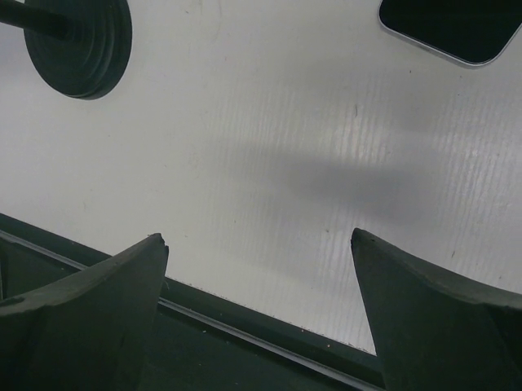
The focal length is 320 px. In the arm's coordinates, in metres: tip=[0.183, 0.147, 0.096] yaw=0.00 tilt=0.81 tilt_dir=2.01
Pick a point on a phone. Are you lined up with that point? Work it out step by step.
Phone: at (470, 32)
Spot straight below the gripper: (309, 205)
Offset right in the picture ≈ 0.088 m
Offset up in the picture ≈ 0.103 m
Picture right, in the arm's axes = (cos(yaw), sin(yaw)) = (cos(0.00), sin(0.00)) = (1.000, 0.000)
Picture up, in the arm's axes = (-sin(yaw), cos(yaw)) = (0.000, 1.000)
Move = offset right × picture right + offset up × picture up = 0.088 × (1.000, 0.000) + 0.103 × (0.000, 1.000) = (0.088, 0.103) m
Goal = tip + move = (0.183, 0.147) + (0.088, 0.103) = (0.271, 0.250) m
Length of the move = √(0.088² + 0.103²) = 0.135 m
Lined up (within 0.02 m)? 0.135 ≥ 0.02, so no
